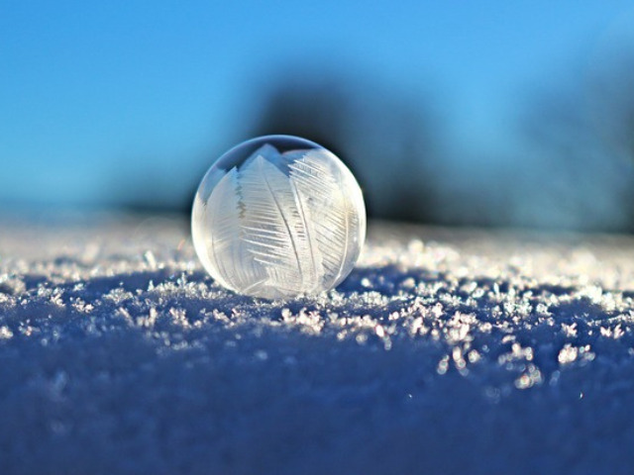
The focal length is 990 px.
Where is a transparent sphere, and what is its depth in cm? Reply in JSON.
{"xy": [278, 219], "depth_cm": 22.5}
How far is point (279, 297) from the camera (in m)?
0.234
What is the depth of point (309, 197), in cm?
22.7
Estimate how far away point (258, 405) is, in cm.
17.5
